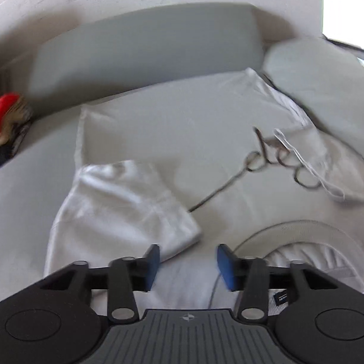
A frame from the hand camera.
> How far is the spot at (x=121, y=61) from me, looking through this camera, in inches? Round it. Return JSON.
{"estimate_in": 23}
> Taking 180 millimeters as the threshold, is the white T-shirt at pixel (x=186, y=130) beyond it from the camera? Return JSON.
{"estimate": true}
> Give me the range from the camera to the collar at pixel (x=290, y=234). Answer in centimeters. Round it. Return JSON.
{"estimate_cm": 23}
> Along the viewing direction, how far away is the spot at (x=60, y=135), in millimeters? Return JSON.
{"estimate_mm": 444}
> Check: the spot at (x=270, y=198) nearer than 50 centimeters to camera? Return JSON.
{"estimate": true}
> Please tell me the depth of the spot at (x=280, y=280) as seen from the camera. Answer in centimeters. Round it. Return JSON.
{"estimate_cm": 8}
